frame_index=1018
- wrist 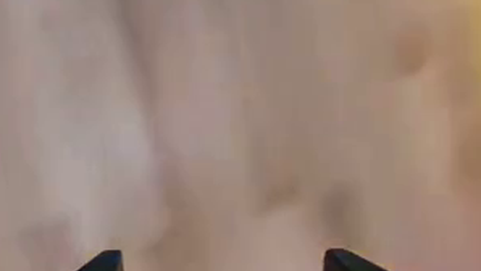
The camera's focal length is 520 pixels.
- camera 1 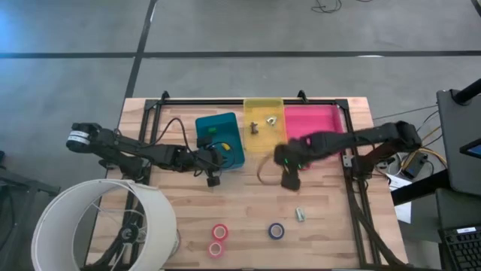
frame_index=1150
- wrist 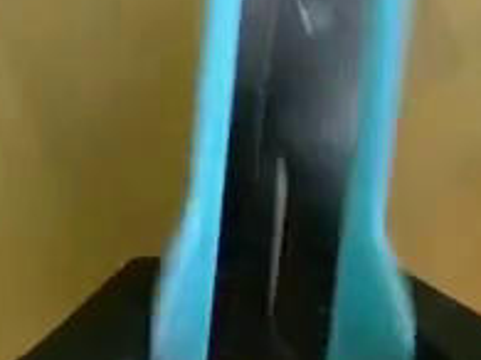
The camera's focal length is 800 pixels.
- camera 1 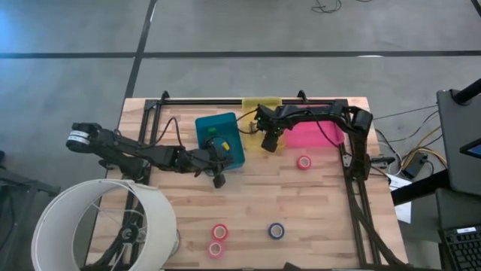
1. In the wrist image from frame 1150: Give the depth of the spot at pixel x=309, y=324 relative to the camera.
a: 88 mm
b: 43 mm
a
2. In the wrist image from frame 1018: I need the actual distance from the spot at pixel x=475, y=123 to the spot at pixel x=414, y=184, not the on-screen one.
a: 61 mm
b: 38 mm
b
